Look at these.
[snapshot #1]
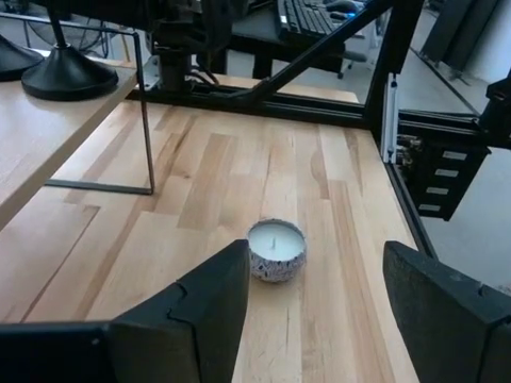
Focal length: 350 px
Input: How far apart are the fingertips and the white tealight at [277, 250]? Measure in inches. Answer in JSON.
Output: {"estimate_in": 8.6}
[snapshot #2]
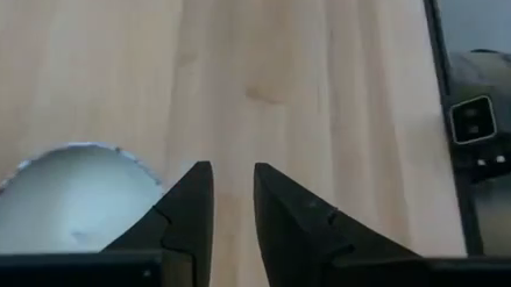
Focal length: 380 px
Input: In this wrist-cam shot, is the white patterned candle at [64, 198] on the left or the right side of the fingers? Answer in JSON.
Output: {"estimate": "left"}
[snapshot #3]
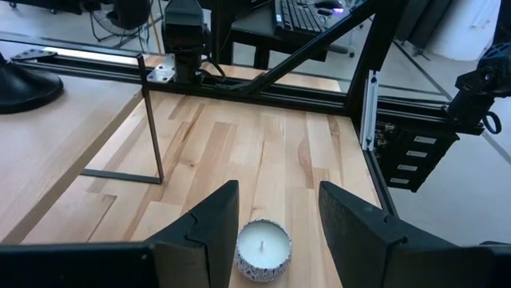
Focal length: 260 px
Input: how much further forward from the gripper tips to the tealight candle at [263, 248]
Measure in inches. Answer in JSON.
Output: {"estimate_in": 4.7}
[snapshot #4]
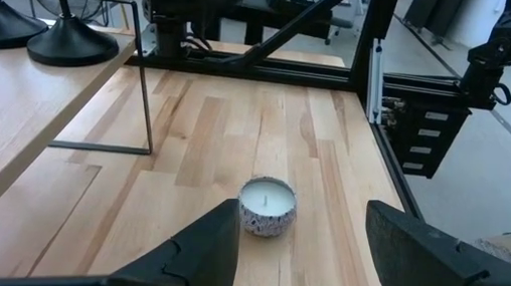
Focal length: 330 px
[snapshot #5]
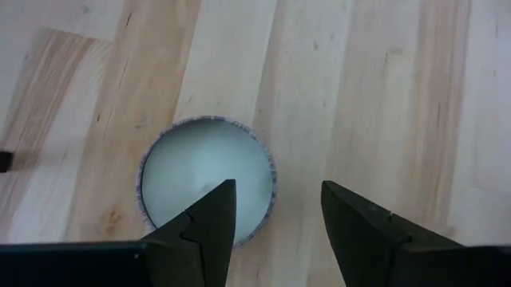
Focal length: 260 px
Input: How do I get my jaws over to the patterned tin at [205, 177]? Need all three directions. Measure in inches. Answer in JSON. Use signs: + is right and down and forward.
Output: {"right_in": -1.3, "down_in": -0.2, "forward_in": 0.1}
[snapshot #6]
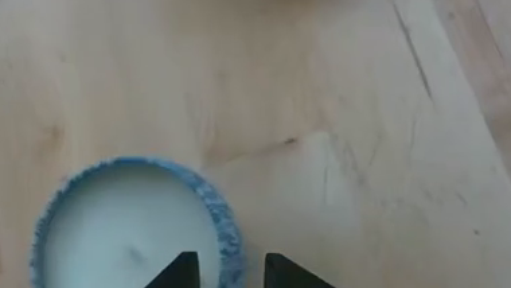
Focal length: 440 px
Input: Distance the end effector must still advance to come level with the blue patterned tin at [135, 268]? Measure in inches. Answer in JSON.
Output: {"estimate_in": 0.3}
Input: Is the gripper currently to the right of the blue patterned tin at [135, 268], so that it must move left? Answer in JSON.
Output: {"estimate": true}
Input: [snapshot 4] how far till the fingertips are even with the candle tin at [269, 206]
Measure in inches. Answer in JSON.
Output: {"estimate_in": 7.5}
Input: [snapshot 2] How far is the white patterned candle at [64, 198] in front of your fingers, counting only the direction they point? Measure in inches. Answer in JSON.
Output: {"estimate_in": 1.3}
